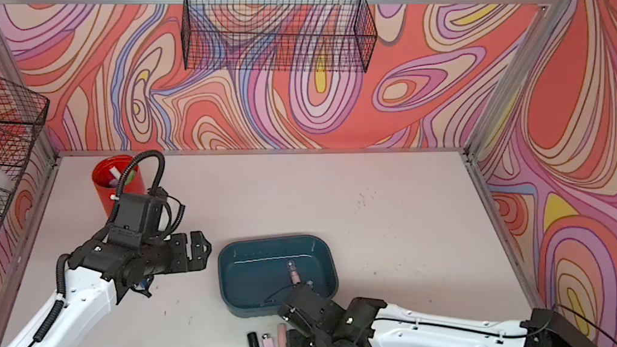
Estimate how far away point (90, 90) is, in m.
1.112
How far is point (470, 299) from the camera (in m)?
0.949
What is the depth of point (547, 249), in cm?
97.4
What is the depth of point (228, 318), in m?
0.921
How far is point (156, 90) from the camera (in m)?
1.114
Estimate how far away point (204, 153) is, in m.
1.261
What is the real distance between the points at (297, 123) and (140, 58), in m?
0.442
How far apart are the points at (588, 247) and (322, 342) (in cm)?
58.6
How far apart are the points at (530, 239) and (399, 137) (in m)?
0.409
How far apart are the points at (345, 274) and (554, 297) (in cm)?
44.8
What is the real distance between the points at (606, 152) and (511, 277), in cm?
32.8
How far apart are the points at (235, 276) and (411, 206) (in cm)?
49.1
